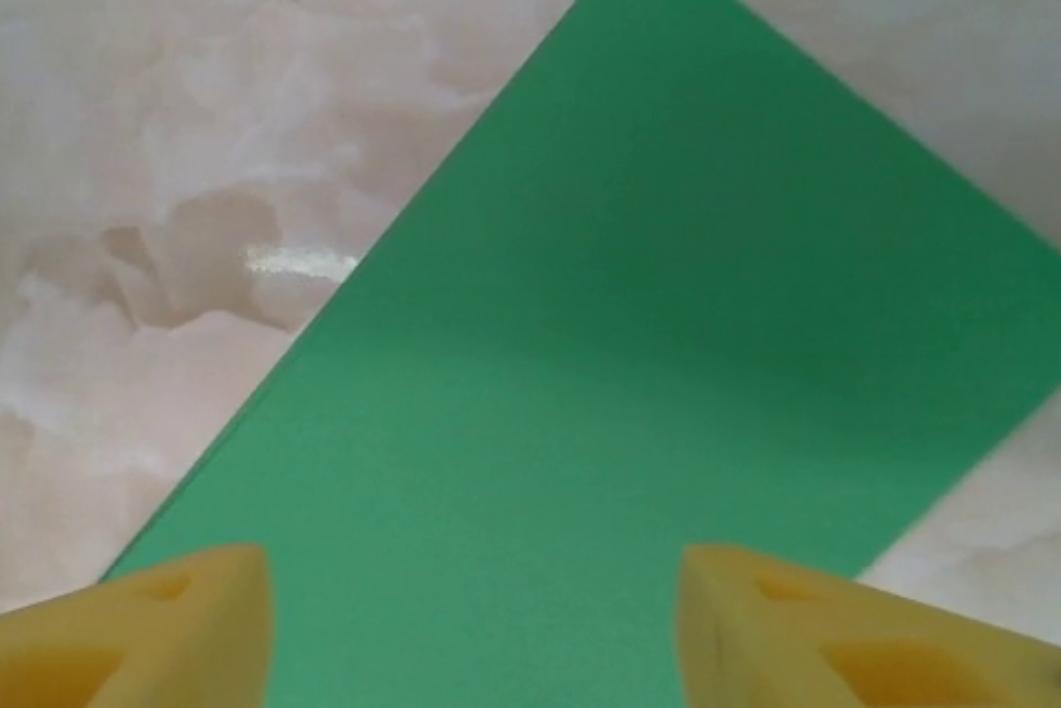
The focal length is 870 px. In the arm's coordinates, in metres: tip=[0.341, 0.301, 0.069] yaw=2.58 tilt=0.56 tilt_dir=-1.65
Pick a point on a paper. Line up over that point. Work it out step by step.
Paper: at (646, 381)
Where the gripper would land: (567, 475)
Offset right in the image ≈ 0.013 m
Offset up in the image ≈ 0.017 m
Image right, in the arm's axes = (cos(yaw), sin(yaw)) = (cos(2.58), sin(2.58)) = (-0.846, 0.533)
Image up, in the arm's axes = (-sin(yaw), cos(yaw)) = (-0.533, -0.846)
Move = offset right * image right + offset up * image up = 0.013 * (-0.846, 0.533) + 0.017 * (-0.533, -0.846) = (-0.020, -0.007) m
New position = tip + move = (0.341, 0.301) + (-0.020, -0.007) = (0.321, 0.294) m
Distance to move = sqrt((-0.020)^2 + (-0.007)^2) = 0.021 m
Already lined up (within 0.02 m)? 0.021 >= 0.02, so no
